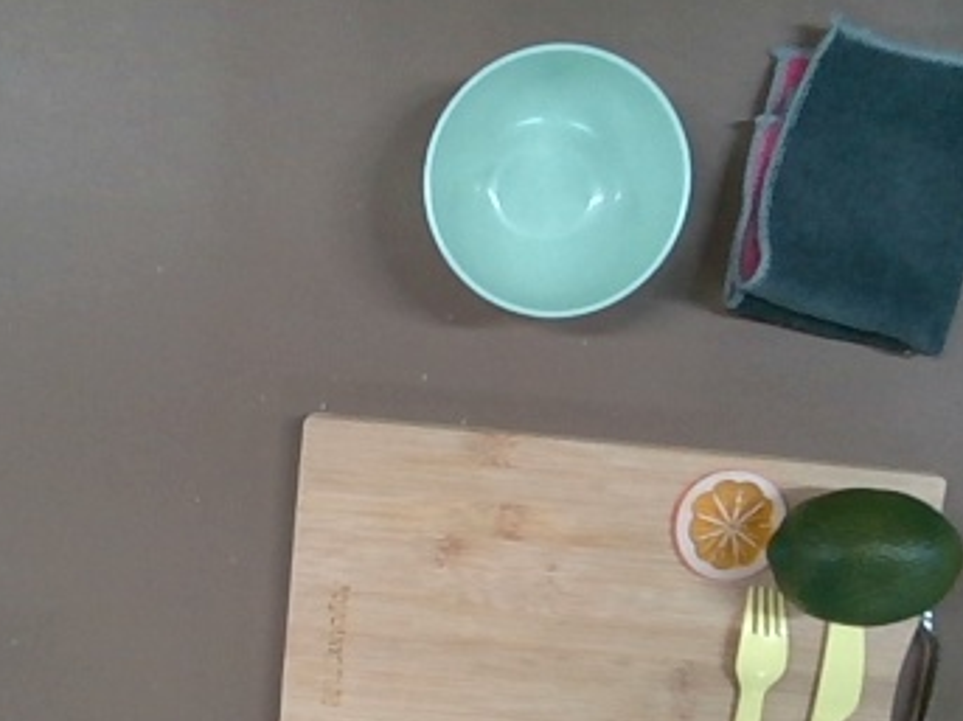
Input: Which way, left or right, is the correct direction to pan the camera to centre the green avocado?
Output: Right
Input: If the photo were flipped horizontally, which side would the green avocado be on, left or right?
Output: Left
